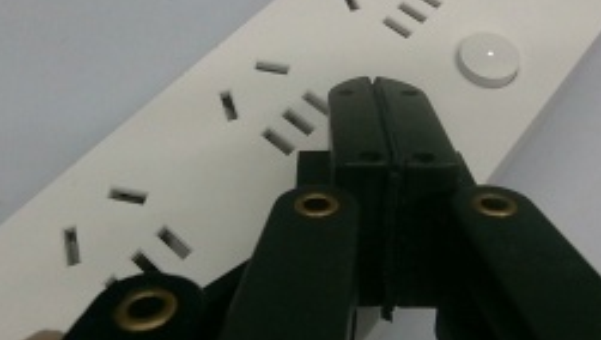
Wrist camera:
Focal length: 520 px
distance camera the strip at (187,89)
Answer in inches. Somewhere near 4.6in.
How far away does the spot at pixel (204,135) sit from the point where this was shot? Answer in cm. Somewhere near 11.2cm.
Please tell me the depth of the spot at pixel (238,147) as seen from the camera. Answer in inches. The spot at pixel (238,147) sits about 4.3in away.
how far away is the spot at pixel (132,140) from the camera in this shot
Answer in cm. It's about 11.1cm away.
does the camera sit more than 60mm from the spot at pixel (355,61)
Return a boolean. True
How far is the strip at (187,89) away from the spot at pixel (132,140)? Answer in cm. Somewhere around 1.7cm.
